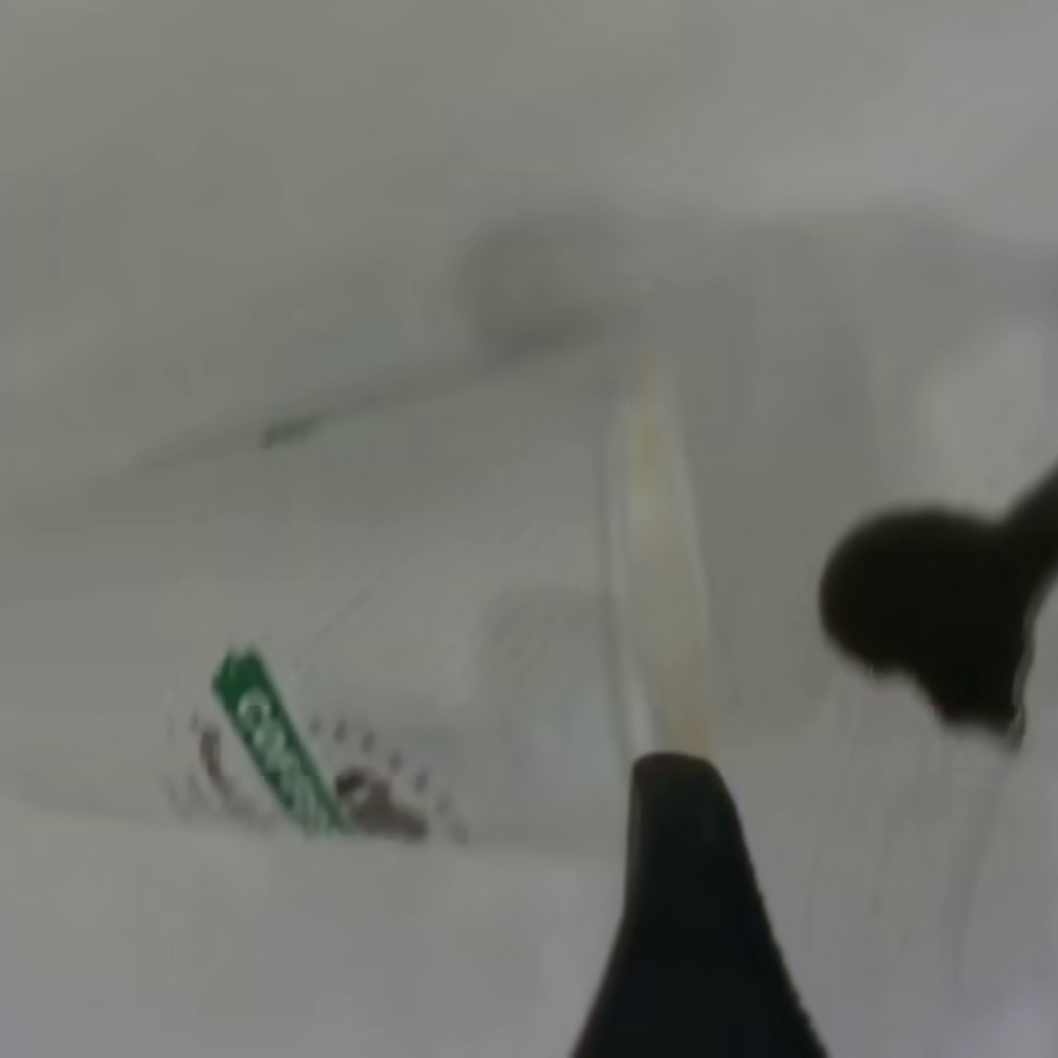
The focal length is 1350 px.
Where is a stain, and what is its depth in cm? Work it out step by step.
Position in the image: (935, 596)
Endpoints: (856, 526), (1049, 590)
Size in pixels = sqrt((1049 - 856)**2 + (590 - 526)**2) = 203 px
Actual size ~ 3.8 cm
Distance from the camera = focal length * actual size / size in pixels = 1350 * 3.8 / 203 = 25.3 cm
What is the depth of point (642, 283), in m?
0.269
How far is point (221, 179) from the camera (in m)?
0.281
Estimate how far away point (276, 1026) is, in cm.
29.7
